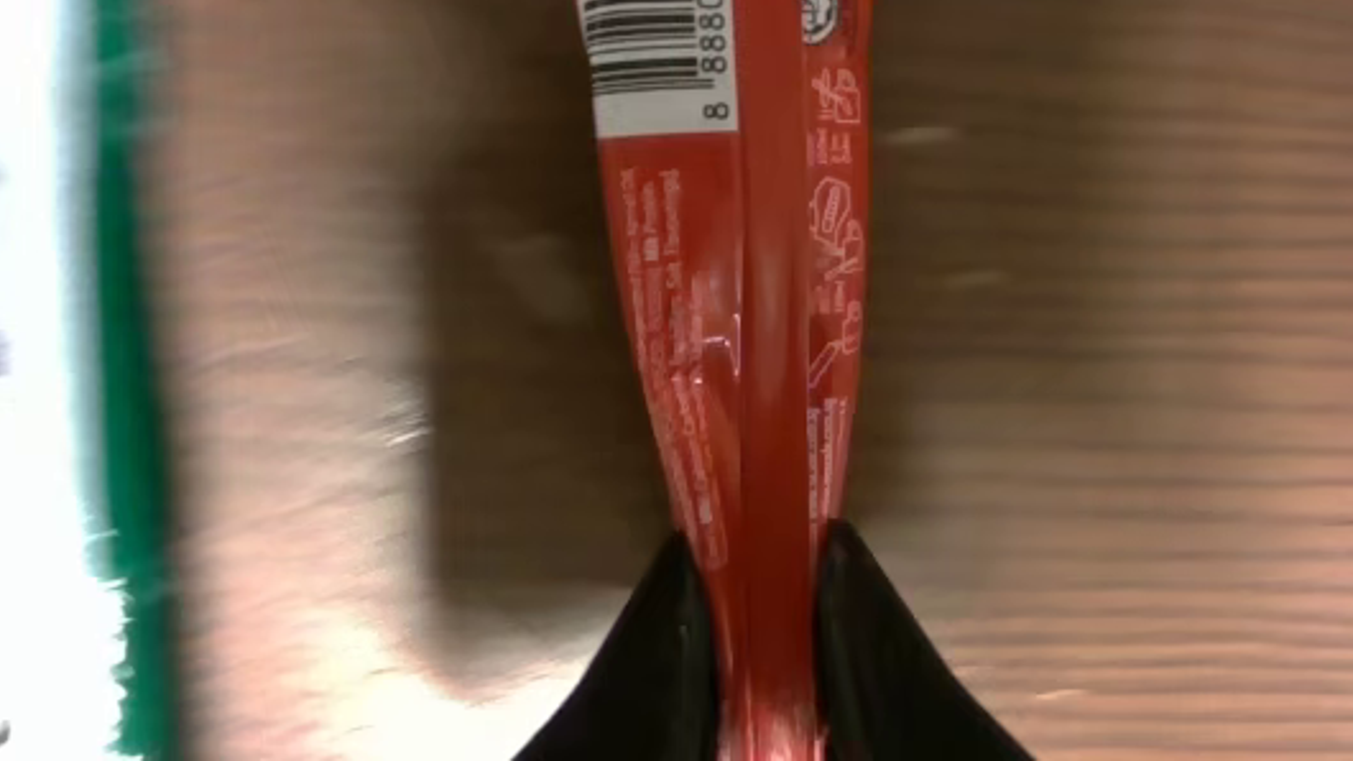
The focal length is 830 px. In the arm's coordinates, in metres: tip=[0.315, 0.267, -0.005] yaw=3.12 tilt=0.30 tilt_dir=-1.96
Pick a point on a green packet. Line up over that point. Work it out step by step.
Green packet: pixel (49, 466)
Where the gripper would land: (741, 602)
Gap right in the image ~ -0.074 m
Gap up in the image ~ 0.017 m
Image right, in the arm's axes = (cos(yaw), sin(yaw)) = (cos(3.12), sin(3.12)) = (-1.000, 0.022)
Image up, in the arm's axes = (-sin(yaw), cos(yaw)) = (-0.022, -1.000)
Move = gap right * image right + gap up * image up = -0.074 * (-1.000, 0.022) + 0.017 * (-0.022, -1.000) = (0.074, -0.019) m
Goal = tip + move = (0.315, 0.267) + (0.074, -0.019) = (0.389, 0.248) m
Length of the move = sqrt(0.074**2 + (-0.019)**2) = 0.076 m
Lined up to begin with (within 0.02 m)? 0.076 >= 0.02, so no
